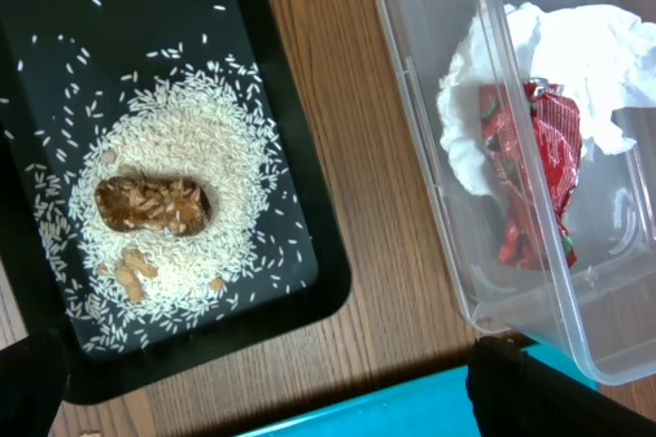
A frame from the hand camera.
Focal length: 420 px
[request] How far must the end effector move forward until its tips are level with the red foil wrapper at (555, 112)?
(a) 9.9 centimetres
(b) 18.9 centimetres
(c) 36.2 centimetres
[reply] b
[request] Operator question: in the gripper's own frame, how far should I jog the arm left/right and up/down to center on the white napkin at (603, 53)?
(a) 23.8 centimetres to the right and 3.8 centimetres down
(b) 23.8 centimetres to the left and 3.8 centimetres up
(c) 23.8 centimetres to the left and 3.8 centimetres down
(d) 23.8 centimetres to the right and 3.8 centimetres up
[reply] d
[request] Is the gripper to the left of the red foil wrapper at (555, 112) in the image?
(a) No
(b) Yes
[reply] b
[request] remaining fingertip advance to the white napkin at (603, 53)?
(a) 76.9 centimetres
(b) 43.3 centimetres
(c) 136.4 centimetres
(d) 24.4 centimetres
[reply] d
